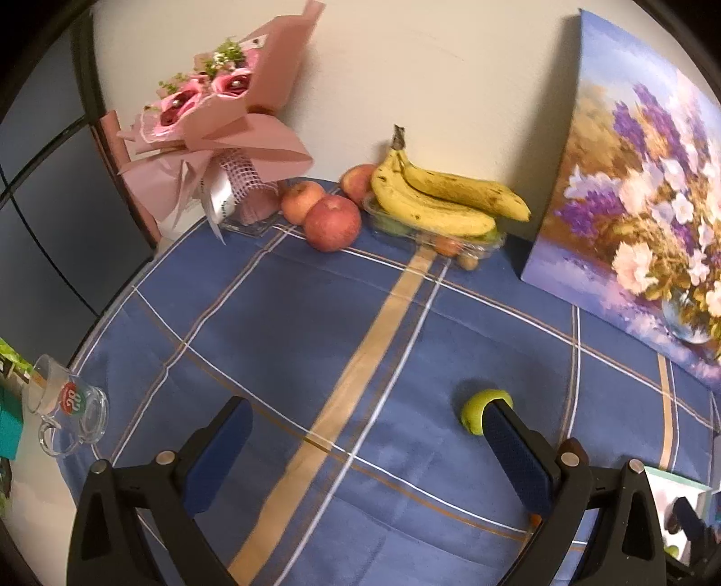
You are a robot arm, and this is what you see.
I need the actual distance from the pink bouquet located at (212, 113) to the blue plaid desk located at (316, 316), not the on-screen one. Give it in meters. No need to be exact.
0.25 metres
Looking at this photo, what's the depth of the blue plaid desk located at (316, 316)? Give it in meters. No need to be exact.
0.30 metres
depth from camera for point (561, 367)
Give it in meters. No need to be exact.
0.25 metres
Depth estimate for point (187, 318), please. Give it in meters. No need to be exact.
0.31 metres
Depth of the pink bouquet located at (212, 113) from the viewer? Give it in meters. No need to be exact.
0.18 metres
Distance, point (207, 389) to point (479, 474)? Give it in meters. No need to be exact.
0.28 metres
